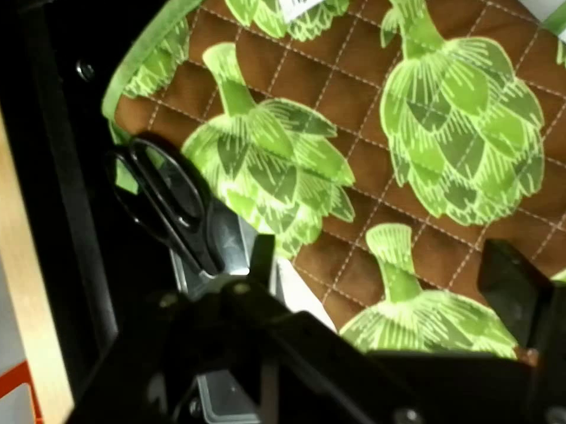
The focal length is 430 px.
Work out how far the black-handled scissors at 177,214 is from the camera's viewpoint.
Answer:
approximately 21.4 centimeters
For this image, determine the depth of the surface at 245,103.
Answer:
approximately 19.4 centimeters
Taking depth into account, what's the distance between the oven mit at 364,158 and the black-handled scissors at 177,214?
Answer:
approximately 9.4 centimeters
How far into the scene is the oven mit at 364,158, counting from the camera?
Answer:
approximately 18.8 centimeters
Estimate, in the real 3D scene, the distance from the surface at 219,68 to the surface at 534,118.
Answer:
approximately 13.2 centimeters
At what distance from the camera does the surface at 291,47 appear?
Answer:
approximately 18.3 centimeters
What is the distance between the camera and the surface at 225,101?
Answer:
approximately 19.5 centimeters
